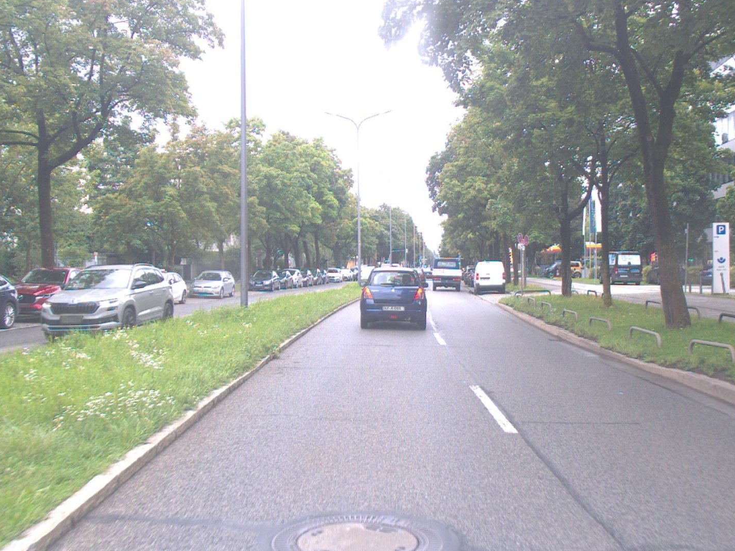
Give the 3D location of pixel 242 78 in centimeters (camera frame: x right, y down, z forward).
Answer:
(-291, -436, 1934)

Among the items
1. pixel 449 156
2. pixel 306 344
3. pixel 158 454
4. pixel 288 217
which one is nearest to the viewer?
pixel 158 454

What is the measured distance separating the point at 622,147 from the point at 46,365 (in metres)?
17.8

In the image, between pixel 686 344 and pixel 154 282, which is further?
pixel 154 282

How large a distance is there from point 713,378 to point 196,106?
27140mm

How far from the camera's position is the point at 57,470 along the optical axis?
5.65 metres

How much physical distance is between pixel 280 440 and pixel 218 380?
269 centimetres

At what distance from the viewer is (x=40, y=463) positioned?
5.98 metres

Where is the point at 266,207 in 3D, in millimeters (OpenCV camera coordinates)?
(-6903, -4458, 56734)

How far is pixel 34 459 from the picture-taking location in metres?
6.07

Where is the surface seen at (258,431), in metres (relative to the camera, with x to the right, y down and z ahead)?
(-1.00, 1.35, 7.60)

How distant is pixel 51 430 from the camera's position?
6.80m

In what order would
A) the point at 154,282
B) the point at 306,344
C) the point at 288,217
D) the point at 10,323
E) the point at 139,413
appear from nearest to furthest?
the point at 139,413
the point at 306,344
the point at 154,282
the point at 10,323
the point at 288,217

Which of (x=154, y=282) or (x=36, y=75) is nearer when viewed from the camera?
(x=154, y=282)

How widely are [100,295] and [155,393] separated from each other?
449 inches

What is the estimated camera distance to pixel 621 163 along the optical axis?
87.2ft

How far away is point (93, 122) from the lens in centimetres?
3363

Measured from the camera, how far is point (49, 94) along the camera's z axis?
100 ft

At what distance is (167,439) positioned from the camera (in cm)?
681

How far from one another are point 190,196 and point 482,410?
42.9m

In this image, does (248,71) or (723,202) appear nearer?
(248,71)

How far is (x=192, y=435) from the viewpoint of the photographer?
289 inches

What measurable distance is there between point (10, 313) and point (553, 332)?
15.0 metres
